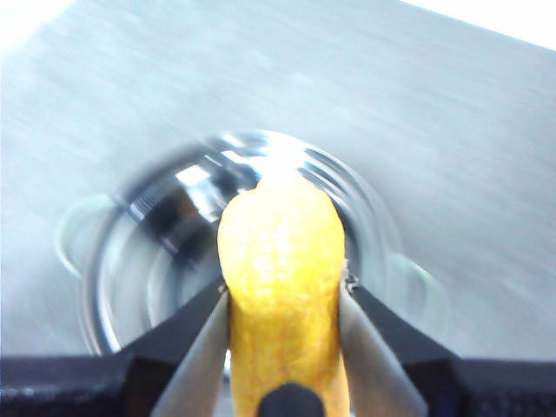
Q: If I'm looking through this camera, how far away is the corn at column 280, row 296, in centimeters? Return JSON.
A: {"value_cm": 10.5}
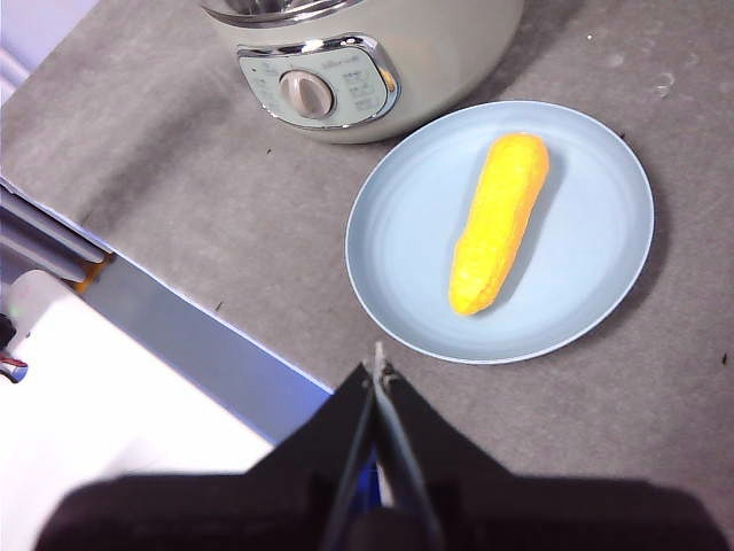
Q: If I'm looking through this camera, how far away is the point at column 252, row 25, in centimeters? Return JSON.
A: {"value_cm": 34.7}
